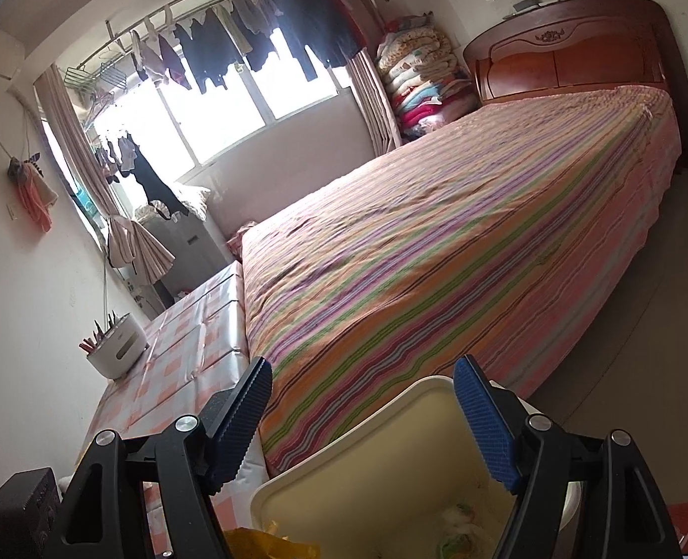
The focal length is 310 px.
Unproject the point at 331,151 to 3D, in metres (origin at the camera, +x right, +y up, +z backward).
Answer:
(-0.134, 1.215, -2.731)

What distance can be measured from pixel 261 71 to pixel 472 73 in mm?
1865

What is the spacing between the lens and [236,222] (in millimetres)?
2638

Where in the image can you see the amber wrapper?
(281, 552)

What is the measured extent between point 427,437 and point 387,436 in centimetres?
3.7

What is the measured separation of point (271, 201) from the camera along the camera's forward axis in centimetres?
269.0

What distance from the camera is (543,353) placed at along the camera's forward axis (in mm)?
468

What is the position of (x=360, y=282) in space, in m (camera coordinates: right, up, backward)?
(0.025, -0.005, -0.448)

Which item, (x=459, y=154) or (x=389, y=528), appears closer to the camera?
(x=389, y=528)

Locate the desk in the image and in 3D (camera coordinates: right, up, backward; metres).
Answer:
[196,338], at (-0.340, -0.132, -0.638)

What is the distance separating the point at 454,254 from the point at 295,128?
2639 mm

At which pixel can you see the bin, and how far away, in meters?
(375,467), 0.228 meters

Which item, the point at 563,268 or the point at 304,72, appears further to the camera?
the point at 304,72

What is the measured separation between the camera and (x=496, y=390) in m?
0.09

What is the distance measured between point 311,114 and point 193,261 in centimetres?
170.0

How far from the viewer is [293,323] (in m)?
0.45

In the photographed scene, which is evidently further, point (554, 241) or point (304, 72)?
point (304, 72)

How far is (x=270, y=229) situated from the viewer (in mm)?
1248

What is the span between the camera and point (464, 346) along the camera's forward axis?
40.4 cm

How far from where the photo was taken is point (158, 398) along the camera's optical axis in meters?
0.48
